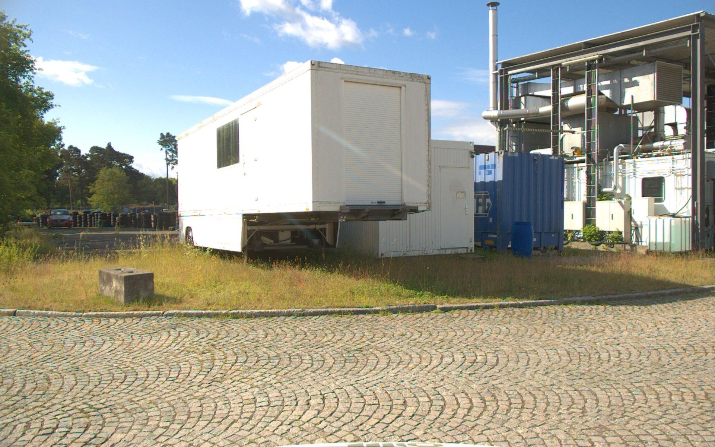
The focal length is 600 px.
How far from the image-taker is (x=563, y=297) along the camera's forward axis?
982cm

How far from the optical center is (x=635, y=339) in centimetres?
707

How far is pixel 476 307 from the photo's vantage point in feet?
30.7

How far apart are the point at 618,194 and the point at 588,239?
1807mm

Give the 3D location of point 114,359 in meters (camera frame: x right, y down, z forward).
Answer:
(-2.75, 1.47, 6.64)

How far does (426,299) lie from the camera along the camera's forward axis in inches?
379

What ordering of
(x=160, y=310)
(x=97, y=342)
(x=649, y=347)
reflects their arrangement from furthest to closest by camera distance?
1. (x=160, y=310)
2. (x=97, y=342)
3. (x=649, y=347)

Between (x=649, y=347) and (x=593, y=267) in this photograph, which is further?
(x=593, y=267)

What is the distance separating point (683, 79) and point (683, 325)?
1556 cm

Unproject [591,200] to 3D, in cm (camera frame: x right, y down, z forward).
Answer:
(809, -63, 2129)

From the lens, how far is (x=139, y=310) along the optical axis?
30.0 feet

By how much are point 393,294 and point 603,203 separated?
1395 centimetres

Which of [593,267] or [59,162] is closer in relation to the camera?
[593,267]

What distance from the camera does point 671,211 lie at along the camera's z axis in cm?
1923

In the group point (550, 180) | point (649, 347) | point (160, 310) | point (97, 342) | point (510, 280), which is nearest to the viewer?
point (649, 347)

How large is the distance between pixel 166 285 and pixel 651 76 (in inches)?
667

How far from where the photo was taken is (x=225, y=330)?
789 centimetres

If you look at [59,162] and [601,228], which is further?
[59,162]

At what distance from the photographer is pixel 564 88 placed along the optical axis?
23.0 meters

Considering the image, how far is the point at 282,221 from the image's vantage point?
42.6 ft

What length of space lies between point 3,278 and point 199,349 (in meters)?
7.32

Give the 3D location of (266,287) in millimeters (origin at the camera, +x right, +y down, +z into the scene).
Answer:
(-1689, 1123, 10447)

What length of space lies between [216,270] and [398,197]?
4.34 metres
